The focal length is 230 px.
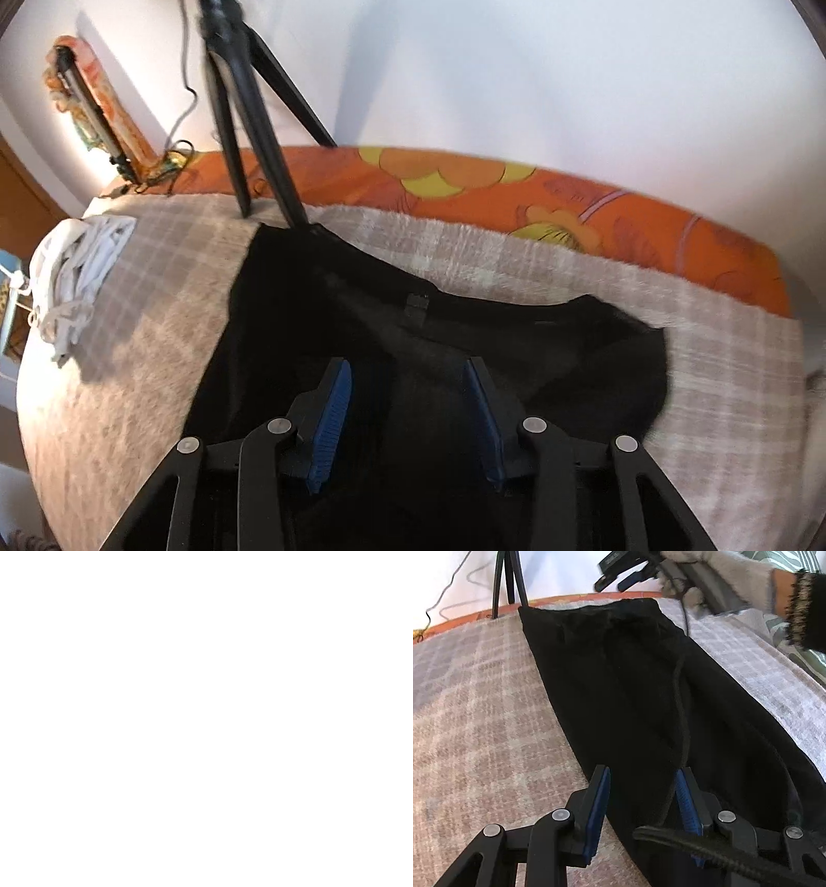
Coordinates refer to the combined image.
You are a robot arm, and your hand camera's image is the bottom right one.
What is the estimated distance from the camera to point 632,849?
0.473ft

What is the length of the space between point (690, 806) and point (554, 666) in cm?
23.5

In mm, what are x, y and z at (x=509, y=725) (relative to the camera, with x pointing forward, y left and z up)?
(214, 110, -8)

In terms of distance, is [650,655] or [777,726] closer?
[777,726]

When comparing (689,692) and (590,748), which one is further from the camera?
(689,692)

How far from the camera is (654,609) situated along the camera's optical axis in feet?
1.387

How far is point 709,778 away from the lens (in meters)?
0.186

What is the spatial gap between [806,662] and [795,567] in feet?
1.259

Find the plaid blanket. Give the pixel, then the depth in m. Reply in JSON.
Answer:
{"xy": [447, 713], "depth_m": 0.215}

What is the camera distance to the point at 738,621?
0.485 meters

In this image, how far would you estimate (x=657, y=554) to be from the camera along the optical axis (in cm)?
22.0

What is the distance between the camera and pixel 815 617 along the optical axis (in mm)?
145

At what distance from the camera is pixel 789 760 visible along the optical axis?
0.202 metres

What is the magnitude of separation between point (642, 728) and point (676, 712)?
1.74 inches

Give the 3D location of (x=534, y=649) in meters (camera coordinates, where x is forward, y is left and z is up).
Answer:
(0.295, 0.117, 0.093)

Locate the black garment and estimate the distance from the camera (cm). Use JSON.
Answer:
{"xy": [637, 682], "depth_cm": 26.3}

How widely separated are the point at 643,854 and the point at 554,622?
353mm

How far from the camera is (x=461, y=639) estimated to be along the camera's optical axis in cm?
32.7

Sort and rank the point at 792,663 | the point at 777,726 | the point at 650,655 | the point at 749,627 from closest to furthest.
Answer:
the point at 777,726
the point at 650,655
the point at 792,663
the point at 749,627
